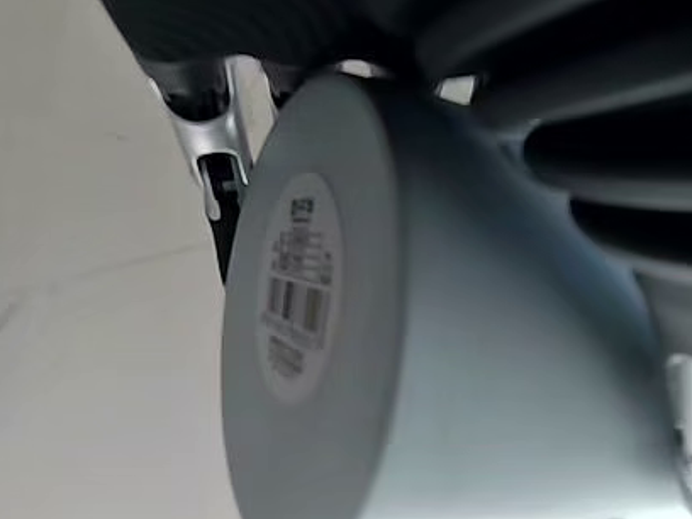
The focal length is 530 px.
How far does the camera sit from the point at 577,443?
0.078 metres

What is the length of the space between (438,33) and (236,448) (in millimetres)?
79

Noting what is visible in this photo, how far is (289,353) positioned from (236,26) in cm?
5.0

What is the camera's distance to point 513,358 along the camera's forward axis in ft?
0.244

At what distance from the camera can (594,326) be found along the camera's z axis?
0.263 feet

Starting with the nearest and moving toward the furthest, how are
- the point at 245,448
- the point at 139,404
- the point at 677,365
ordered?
the point at 677,365 → the point at 245,448 → the point at 139,404

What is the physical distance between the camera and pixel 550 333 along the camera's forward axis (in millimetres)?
77

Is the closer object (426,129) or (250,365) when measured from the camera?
(426,129)

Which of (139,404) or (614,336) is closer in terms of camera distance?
(614,336)

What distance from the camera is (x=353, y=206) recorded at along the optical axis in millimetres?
81

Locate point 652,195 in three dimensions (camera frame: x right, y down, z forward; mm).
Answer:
(35, -7, 60)

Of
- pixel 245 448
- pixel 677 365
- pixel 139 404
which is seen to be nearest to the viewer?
pixel 677 365

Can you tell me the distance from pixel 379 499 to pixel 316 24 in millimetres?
66

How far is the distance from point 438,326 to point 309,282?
26 mm

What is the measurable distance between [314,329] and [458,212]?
0.029 meters

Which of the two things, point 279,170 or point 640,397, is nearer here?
point 640,397

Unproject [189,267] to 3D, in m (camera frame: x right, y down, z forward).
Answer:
(-0.256, 0.016, 0.909)

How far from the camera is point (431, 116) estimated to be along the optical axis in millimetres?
82

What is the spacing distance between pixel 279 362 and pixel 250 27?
5.1 cm

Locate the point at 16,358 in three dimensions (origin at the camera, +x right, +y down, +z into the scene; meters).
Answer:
(-0.416, 0.129, 0.706)

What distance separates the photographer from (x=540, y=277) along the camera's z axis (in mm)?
78

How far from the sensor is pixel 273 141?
10.6cm

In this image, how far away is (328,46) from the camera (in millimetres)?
85
